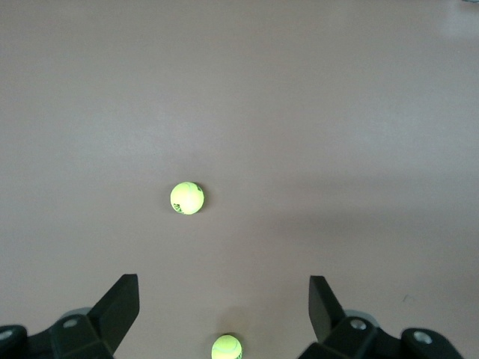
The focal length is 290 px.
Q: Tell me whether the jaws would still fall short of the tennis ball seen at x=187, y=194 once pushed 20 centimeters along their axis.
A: yes
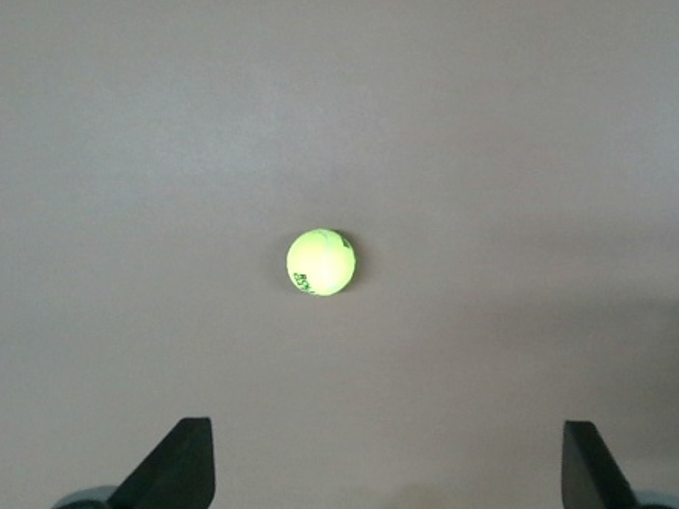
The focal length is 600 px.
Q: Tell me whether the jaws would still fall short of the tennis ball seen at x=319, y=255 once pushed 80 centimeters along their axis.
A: no
